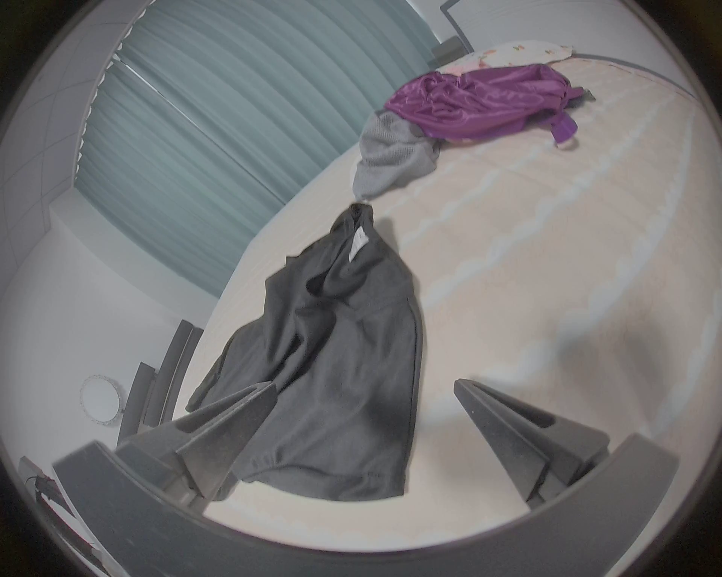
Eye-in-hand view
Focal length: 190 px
**Question:** Next: depth of the spot at (195, 326) minus depth of the spot at (334, 455). [inches] Leave out the unit.
**Answer:** 67.8

**Question:** How far away does the spot at (283, 350) sit from the point where this was shot (inches)? Leave out the unit.
**Answer:** 7.9

**Question:** From the camera's point of view, is the spot at (334, 297) more than 20 inches away? (yes/no)
**Answer:** no

